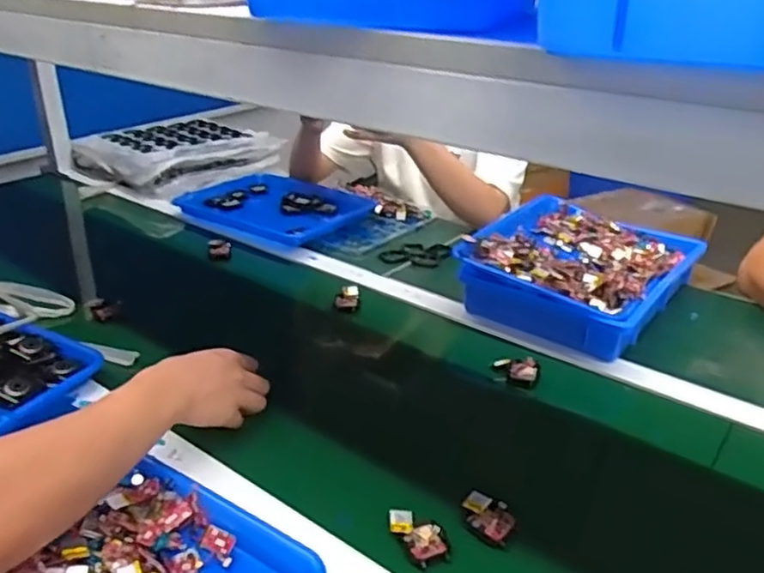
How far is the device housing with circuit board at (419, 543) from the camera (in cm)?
57.4
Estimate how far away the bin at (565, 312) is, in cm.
98.5
